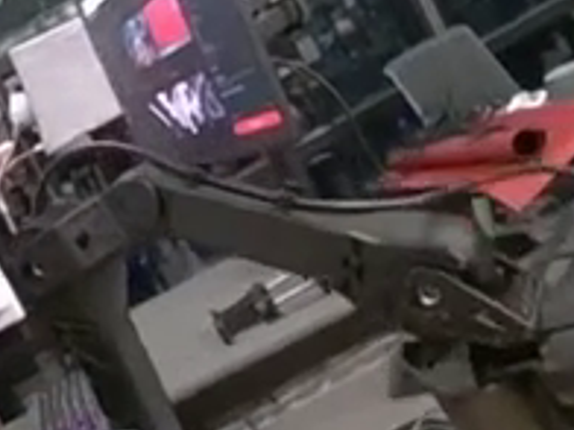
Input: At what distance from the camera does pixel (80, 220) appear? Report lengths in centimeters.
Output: about 61.0 centimeters
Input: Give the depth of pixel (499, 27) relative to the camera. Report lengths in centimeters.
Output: about 383.1 centimeters
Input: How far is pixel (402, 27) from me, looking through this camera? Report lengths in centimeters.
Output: about 376.4 centimeters
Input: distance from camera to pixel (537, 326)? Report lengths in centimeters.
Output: about 55.3 centimeters
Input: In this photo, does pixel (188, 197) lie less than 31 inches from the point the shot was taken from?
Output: yep
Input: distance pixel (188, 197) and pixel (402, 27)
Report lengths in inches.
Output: about 128.7 inches
